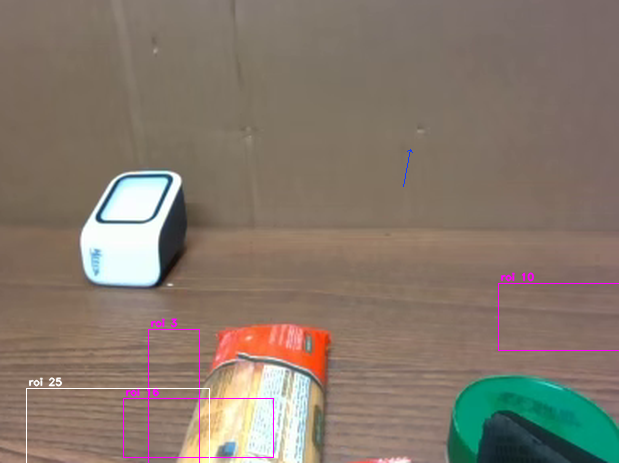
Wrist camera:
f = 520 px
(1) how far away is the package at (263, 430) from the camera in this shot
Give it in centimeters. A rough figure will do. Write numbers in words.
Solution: Twenty-nine centimetres.
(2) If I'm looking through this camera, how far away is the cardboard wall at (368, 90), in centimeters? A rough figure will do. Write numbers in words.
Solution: Fifty-seven centimetres.
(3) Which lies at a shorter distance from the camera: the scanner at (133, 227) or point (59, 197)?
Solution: The scanner at (133, 227).
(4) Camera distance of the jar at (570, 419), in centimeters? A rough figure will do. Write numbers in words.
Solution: Twenty-four centimetres.
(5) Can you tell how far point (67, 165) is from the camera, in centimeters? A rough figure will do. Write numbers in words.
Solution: Sixty-six centimetres.
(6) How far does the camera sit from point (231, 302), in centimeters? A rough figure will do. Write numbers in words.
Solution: Forty-nine centimetres.
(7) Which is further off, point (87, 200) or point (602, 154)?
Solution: Point (87, 200).
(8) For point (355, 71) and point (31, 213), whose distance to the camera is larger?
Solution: Point (31, 213).
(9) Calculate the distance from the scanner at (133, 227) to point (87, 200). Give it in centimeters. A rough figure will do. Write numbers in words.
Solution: Twenty-one centimetres.
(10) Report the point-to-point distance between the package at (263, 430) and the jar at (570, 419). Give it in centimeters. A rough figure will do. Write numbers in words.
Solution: Fifteen centimetres.
